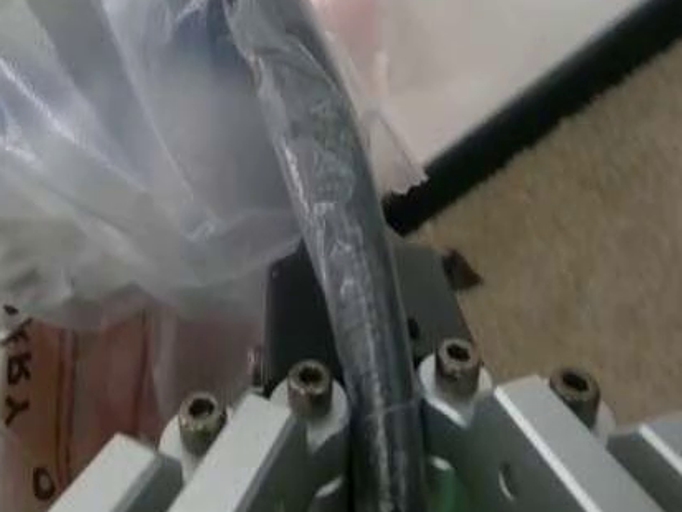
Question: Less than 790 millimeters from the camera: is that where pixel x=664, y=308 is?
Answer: Yes

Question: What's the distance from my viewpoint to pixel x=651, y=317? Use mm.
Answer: About 432 millimeters

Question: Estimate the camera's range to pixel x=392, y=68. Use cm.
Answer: About 47.9 centimeters

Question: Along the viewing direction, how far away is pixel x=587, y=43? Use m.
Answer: About 0.513 meters

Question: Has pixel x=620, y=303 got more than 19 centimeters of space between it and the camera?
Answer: Yes

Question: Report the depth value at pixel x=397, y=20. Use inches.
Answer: About 18.0 inches

